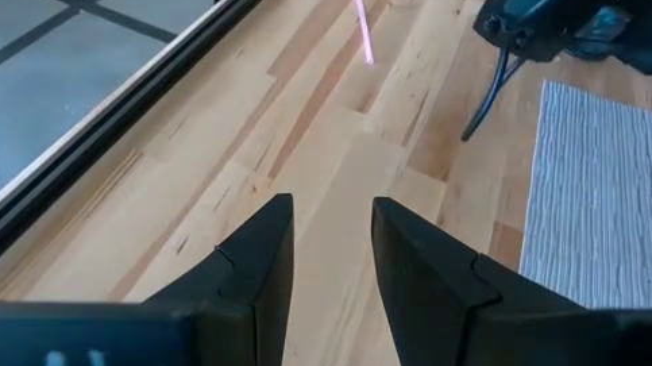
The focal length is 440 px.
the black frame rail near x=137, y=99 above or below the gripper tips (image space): above
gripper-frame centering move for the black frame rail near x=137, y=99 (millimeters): left by 160 / down by 42
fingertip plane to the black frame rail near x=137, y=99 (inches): 11.3
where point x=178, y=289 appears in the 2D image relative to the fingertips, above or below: below
